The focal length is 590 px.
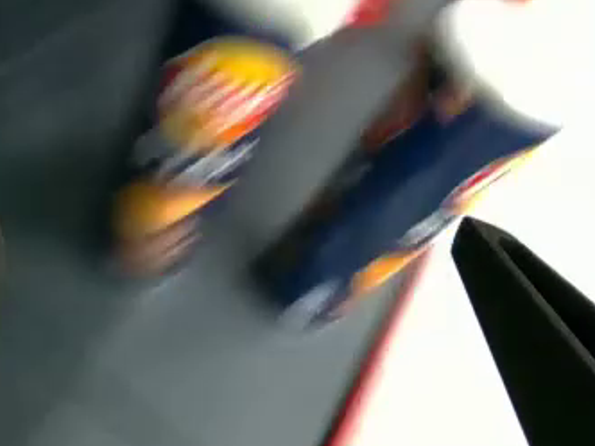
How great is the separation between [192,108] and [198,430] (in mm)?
187

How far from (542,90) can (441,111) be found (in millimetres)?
36

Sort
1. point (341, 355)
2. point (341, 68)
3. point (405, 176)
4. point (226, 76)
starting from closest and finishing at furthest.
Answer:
point (226, 76)
point (405, 176)
point (341, 355)
point (341, 68)

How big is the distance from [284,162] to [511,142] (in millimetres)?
226

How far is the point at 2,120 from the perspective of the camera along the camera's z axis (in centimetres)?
37.0

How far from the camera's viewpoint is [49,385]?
307 mm

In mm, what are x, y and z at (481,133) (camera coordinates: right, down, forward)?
(73, -36, 261)

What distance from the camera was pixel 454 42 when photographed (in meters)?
0.247

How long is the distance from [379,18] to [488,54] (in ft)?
1.450

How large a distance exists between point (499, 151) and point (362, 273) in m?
0.109

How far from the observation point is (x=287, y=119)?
498mm

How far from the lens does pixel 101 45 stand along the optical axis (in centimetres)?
43.4

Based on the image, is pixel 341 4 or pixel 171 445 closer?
pixel 341 4

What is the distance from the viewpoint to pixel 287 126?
49.2cm

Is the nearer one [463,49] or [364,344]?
[463,49]

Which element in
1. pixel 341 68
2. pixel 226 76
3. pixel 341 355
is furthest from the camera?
pixel 341 68

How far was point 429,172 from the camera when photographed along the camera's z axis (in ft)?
0.930

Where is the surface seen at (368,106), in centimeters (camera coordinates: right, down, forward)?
(6.1, -10.4, 56.2)

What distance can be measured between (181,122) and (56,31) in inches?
8.10

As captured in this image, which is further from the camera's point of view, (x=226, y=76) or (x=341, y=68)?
(x=341, y=68)

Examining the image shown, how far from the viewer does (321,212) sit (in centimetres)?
33.4

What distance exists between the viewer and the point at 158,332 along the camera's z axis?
1.162ft

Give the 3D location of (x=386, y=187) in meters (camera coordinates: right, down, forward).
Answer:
(0.041, -0.017, 0.297)
